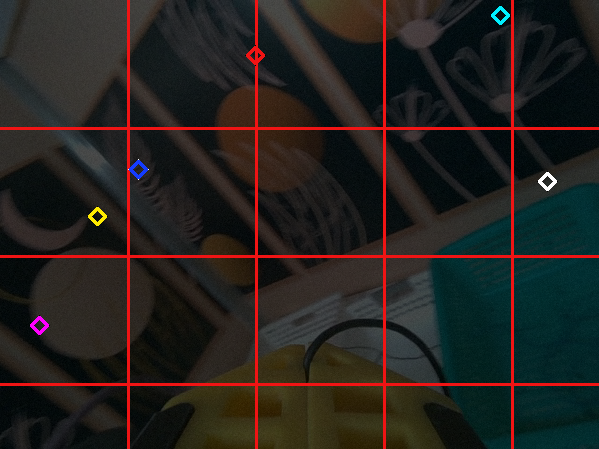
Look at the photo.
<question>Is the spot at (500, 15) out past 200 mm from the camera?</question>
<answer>yep</answer>
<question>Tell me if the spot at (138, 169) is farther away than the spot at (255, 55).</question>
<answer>yep</answer>
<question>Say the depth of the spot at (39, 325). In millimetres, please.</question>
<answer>731</answer>
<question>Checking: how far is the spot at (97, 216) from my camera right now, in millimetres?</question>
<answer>895</answer>
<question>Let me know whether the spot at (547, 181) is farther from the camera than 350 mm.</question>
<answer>yep</answer>
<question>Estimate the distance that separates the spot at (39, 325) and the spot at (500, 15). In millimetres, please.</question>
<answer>959</answer>
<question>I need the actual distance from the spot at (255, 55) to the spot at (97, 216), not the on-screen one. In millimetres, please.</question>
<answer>554</answer>
